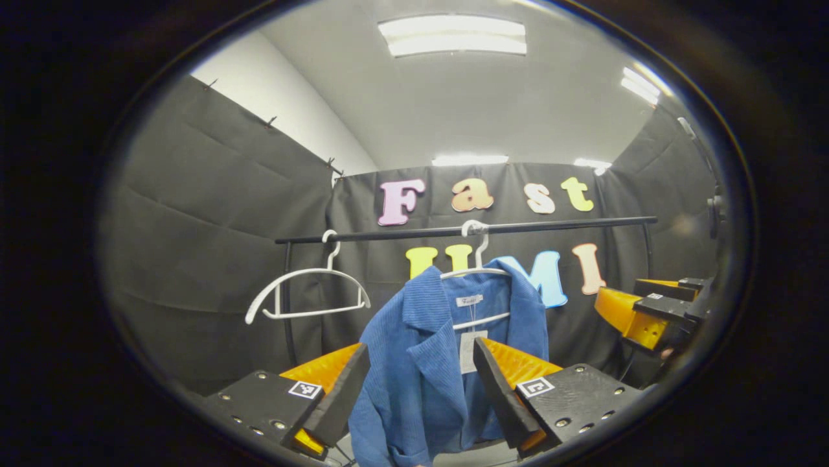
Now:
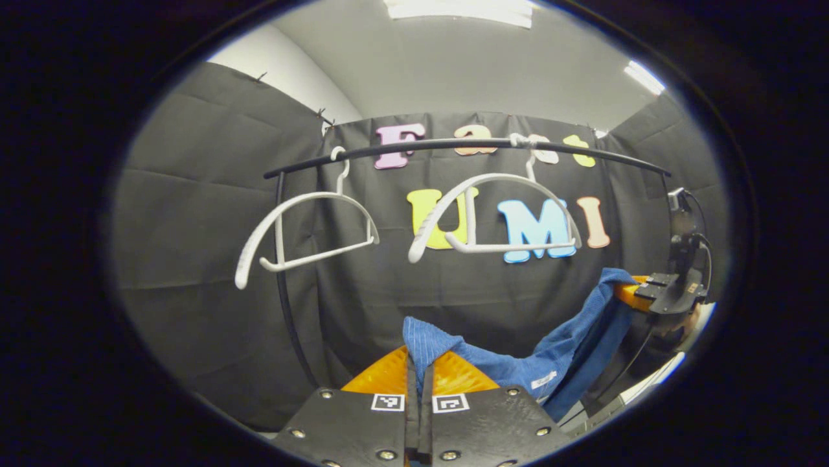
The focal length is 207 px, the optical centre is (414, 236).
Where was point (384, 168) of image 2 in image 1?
[386, 225]
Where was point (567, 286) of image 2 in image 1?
[557, 334]
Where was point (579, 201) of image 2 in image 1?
[574, 249]
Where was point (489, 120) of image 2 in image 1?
[487, 171]
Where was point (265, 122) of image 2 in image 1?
[278, 174]
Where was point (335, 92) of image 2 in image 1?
[345, 135]
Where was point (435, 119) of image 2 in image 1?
[435, 173]
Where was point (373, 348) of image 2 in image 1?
hidden
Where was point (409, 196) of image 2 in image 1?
[408, 253]
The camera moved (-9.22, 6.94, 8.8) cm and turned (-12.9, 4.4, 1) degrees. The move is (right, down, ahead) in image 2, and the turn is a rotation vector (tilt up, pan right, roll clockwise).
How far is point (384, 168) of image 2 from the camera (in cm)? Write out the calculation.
Match in image 1: (386, 225)
Lens distortion: too large to triangulate
Estimated depth: about 101.9 cm
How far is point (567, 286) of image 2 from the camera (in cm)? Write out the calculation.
Match in image 1: (557, 334)
Lens distortion: too large to triangulate
Estimated depth: about 71.8 cm
